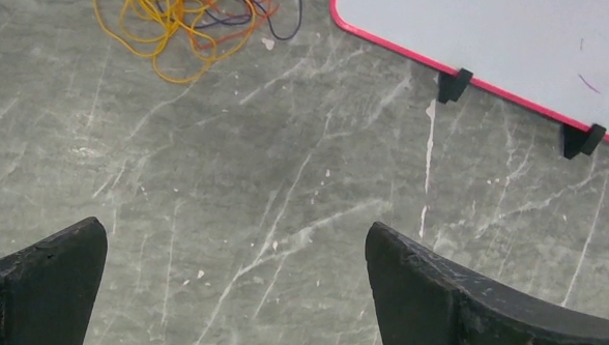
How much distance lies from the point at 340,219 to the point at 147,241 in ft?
0.552

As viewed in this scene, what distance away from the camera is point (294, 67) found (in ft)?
1.404

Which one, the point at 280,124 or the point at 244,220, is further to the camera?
the point at 280,124

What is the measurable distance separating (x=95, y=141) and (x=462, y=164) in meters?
0.347

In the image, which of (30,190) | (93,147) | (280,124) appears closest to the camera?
(30,190)

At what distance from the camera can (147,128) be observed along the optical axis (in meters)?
0.367

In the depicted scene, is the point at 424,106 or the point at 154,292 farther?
the point at 424,106

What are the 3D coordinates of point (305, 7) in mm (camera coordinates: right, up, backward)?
(0, 164, -449)

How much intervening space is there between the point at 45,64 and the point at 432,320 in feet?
1.217

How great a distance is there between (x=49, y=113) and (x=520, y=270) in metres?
0.454

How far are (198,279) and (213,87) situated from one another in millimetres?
168

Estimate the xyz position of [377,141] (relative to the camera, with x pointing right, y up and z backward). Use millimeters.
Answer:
(68, 30, -439)

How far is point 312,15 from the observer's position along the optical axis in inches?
17.67

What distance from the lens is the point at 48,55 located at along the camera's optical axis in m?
0.353

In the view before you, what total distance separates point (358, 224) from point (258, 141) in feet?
0.384

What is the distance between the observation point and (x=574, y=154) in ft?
1.623

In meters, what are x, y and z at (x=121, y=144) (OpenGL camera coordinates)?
(-0.152, 0.023, -0.357)

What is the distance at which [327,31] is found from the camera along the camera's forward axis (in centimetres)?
45.0

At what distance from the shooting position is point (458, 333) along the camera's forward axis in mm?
86

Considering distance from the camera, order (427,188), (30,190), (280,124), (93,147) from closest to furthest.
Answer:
(30,190) < (93,147) < (280,124) < (427,188)

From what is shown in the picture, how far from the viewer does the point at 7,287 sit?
83 mm

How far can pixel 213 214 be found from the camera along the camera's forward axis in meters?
0.369

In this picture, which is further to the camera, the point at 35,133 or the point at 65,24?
the point at 65,24
